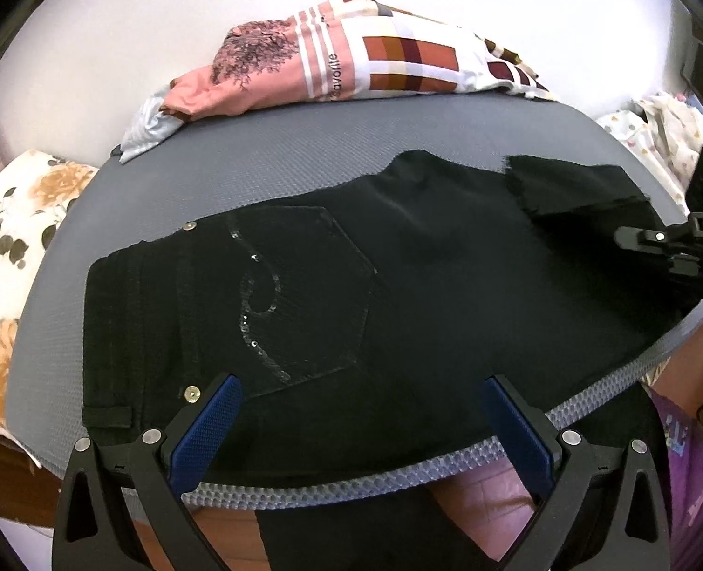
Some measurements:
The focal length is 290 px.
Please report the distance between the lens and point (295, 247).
~19.7 centimetres.
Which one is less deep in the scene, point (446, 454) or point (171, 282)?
Point (446, 454).
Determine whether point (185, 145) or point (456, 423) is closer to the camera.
Point (456, 423).
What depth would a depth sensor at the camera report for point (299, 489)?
~13.4 centimetres.
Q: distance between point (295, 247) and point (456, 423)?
~15.5 centimetres.
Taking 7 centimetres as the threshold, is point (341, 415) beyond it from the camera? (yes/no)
Yes.
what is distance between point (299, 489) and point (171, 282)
~15.5 centimetres.
